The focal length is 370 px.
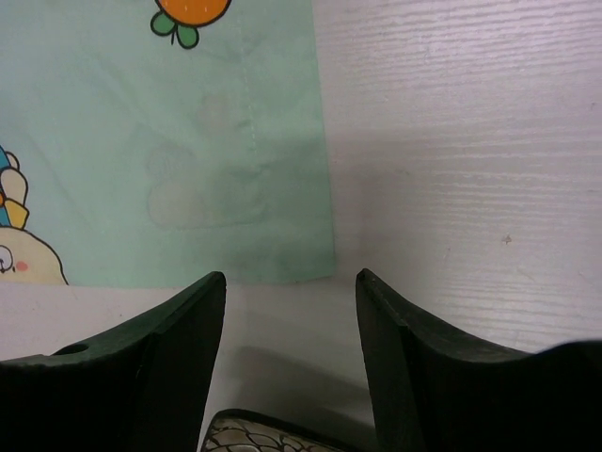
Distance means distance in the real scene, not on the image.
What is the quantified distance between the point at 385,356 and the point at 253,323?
0.302 feet

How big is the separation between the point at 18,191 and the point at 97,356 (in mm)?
169

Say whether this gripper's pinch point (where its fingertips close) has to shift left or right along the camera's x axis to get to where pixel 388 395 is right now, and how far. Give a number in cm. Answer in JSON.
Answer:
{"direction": "right", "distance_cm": 2.7}

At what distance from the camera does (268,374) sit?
183 millimetres

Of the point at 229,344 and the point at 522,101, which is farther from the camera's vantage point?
the point at 229,344

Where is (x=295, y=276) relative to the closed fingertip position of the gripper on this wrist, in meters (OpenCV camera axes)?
(0.002, 0.002, 0.014)

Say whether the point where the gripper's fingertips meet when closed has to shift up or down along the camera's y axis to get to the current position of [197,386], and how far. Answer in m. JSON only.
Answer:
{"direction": "down", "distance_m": 0.027}

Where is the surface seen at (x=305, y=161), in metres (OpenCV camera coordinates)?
(0.001, -0.027, 0.147)

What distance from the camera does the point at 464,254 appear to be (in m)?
0.142

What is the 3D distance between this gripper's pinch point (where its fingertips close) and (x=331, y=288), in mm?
22

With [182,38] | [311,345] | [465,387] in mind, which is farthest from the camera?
[311,345]

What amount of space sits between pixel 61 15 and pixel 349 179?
0.139m

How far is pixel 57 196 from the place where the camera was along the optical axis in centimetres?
18.3

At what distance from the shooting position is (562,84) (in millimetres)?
119

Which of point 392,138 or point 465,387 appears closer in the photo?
point 465,387

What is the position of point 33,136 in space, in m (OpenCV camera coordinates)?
(-0.129, -0.044, 0.176)

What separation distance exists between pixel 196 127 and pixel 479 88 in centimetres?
10.9

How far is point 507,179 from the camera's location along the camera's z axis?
131mm

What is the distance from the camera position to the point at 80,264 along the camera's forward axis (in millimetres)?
192

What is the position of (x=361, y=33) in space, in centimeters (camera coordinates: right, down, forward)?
(2.1, -6.8, 12.9)

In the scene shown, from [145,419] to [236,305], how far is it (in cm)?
10.1

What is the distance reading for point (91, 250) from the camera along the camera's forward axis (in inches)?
7.38

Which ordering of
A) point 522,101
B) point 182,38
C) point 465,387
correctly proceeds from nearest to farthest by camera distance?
point 465,387, point 522,101, point 182,38

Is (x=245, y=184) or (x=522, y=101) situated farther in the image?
(x=245, y=184)

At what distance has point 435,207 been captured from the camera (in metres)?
0.140

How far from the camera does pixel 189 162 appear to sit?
0.524 ft

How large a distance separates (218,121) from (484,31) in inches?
3.98
